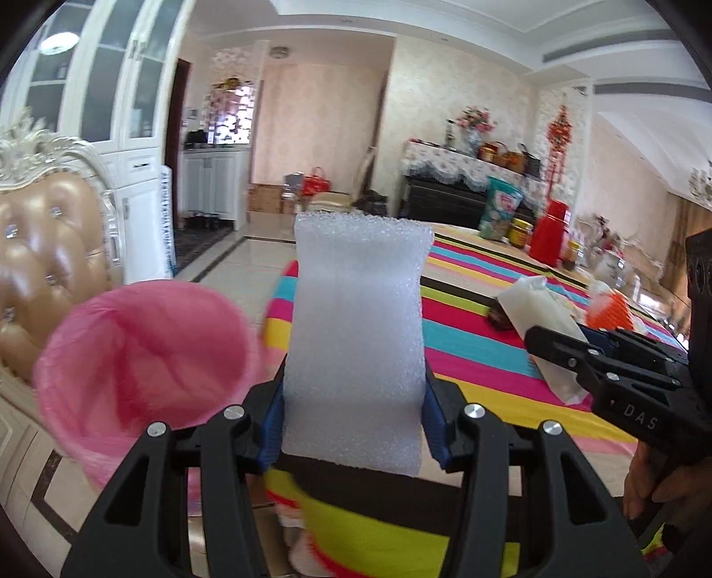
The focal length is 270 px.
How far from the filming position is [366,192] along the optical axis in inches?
99.86

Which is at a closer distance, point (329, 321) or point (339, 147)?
point (329, 321)

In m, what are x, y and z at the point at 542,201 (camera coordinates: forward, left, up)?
(2.222, -1.927, 0.937)

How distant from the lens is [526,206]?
2294mm

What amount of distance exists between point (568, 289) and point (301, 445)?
0.812m

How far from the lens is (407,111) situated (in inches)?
89.42

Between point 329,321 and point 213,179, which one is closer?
point 329,321

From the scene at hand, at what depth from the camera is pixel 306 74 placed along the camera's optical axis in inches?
119.93

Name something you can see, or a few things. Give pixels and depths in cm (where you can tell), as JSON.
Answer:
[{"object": "foam", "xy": [356, 338], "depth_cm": 10.0}, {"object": "pink bin", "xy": [137, 351]}]

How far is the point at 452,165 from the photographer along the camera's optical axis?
220.3 cm

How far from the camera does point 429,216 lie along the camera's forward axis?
7.473ft

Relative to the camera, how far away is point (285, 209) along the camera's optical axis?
148.60 inches

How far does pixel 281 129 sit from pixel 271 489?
170.15 inches

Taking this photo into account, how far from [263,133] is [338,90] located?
4.242 ft

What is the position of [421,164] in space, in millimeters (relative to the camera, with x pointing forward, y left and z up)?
(2217, -599, 1142)

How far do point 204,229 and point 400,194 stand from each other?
222.3 centimetres

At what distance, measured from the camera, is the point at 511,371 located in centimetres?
28.3
